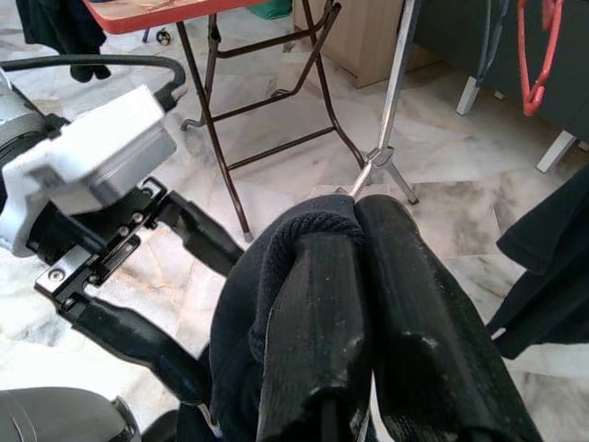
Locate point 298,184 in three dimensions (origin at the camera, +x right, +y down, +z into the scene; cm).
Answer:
(1.1, -11.2, 125.3)

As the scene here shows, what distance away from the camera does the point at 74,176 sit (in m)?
0.114

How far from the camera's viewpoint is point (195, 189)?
124.4 centimetres

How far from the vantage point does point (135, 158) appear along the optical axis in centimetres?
12.9

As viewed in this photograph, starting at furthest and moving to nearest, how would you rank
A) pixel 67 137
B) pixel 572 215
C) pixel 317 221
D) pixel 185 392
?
pixel 572 215 → pixel 185 392 → pixel 67 137 → pixel 317 221

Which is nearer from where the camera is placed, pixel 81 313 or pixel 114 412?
pixel 81 313

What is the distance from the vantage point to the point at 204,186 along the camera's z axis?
125.0 cm

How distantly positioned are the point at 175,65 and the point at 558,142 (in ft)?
4.540

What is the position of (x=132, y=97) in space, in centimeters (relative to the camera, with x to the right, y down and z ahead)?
(-5.8, -4.3, 13.2)

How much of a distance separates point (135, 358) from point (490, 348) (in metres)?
0.156

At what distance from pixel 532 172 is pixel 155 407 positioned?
1379 mm

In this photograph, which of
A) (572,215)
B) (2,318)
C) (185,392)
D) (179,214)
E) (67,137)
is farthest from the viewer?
(2,318)

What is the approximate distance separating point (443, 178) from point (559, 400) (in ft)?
2.316

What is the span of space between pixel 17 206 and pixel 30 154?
45 mm

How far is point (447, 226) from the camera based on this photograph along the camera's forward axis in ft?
3.787

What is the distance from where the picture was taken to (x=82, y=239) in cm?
17.2

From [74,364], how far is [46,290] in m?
0.923

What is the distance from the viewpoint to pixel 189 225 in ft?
0.714

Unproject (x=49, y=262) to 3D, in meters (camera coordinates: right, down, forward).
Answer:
(-0.115, 0.021, 0.174)

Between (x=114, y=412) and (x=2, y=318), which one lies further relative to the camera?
(x=2, y=318)

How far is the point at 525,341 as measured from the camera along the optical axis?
666 millimetres

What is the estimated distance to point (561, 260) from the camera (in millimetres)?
524

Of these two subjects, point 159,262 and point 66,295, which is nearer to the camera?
point 66,295
